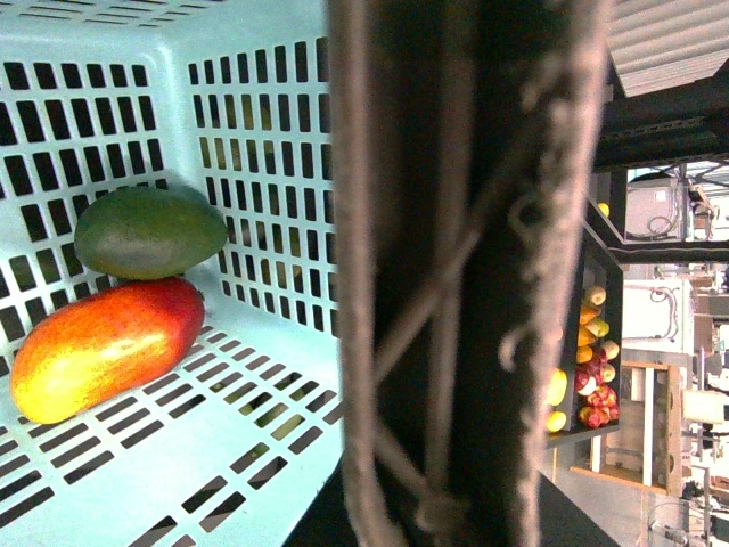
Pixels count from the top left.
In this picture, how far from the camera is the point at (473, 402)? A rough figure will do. The point at (473, 402) lies at roughly 2 inches from the camera.
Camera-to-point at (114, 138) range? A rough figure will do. Seen from the camera, the point at (114, 138) lies at a depth of 10 inches.
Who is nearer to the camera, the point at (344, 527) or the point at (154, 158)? Of the point at (154, 158) and the point at (344, 527), the one nearer the lens is the point at (344, 527).
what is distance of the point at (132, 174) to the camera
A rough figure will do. By my estimate, the point at (132, 174) is 10 inches from the camera.
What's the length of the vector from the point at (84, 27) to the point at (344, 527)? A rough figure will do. A string stretched from the point at (84, 27) to the point at (344, 527) would measure 10 inches.
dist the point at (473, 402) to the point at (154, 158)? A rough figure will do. The vector from the point at (473, 402) to the point at (154, 158) has a length of 10 inches.
